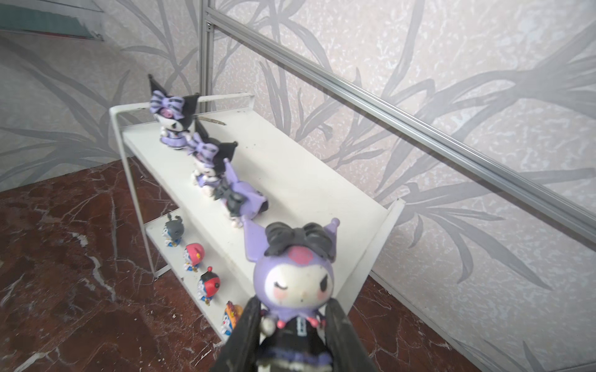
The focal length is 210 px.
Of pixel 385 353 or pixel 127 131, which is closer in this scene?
pixel 127 131

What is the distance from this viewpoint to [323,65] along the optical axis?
1.709 ft

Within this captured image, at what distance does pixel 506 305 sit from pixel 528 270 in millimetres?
100

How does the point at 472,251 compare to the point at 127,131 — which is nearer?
the point at 127,131

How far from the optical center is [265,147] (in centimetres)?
30.3

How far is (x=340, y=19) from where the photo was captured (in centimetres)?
46.1

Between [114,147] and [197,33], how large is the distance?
439 mm

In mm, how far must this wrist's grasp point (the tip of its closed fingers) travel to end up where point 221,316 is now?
252

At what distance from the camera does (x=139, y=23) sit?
22.02 inches

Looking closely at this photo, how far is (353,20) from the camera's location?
44.8cm

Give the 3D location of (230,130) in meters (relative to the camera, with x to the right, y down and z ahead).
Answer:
(-0.087, -0.078, 0.307)

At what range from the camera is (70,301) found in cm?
38.6

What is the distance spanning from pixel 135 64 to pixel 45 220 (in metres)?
0.43

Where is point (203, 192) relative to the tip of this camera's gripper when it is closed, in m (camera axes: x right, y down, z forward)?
(-0.086, -0.046, 0.115)

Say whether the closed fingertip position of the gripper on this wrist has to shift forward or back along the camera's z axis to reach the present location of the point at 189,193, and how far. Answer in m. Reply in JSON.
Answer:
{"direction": "forward", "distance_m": 0.112}

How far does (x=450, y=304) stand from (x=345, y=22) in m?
0.70

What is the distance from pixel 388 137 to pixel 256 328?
507mm

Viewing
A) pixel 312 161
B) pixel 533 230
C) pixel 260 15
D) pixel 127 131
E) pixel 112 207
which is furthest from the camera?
pixel 260 15

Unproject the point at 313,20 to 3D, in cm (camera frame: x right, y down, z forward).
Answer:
(5.6, -36.8, 49.4)

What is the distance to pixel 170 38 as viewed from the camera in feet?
2.07

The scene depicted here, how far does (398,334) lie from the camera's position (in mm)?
516

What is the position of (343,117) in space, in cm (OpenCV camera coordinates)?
(13.6, -16.8, 53.8)

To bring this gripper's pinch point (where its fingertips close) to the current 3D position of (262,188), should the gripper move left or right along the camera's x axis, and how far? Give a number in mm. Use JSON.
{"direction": "left", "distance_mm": 31}

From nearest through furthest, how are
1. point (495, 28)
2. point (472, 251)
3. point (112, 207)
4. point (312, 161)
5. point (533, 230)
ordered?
1. point (312, 161)
2. point (495, 28)
3. point (533, 230)
4. point (472, 251)
5. point (112, 207)

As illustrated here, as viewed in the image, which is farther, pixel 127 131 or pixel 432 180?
pixel 432 180

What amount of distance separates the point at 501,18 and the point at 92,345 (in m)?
0.83

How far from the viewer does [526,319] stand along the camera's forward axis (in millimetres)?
455
